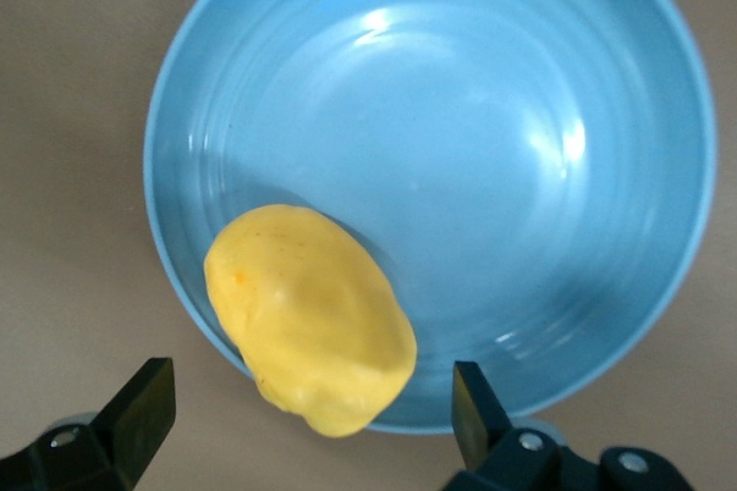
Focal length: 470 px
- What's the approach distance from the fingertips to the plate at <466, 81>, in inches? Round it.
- ~1 in
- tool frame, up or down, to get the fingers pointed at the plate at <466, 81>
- up
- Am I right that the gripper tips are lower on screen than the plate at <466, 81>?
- yes
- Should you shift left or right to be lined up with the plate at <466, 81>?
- right
